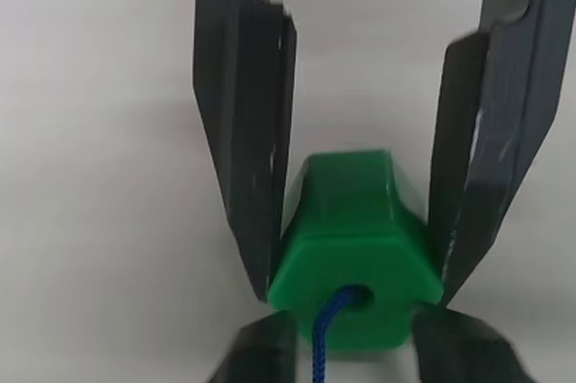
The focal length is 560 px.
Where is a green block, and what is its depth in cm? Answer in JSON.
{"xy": [354, 233], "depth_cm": 9.0}
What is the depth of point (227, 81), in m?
0.087
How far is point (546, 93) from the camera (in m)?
0.083
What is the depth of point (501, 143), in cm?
8.5
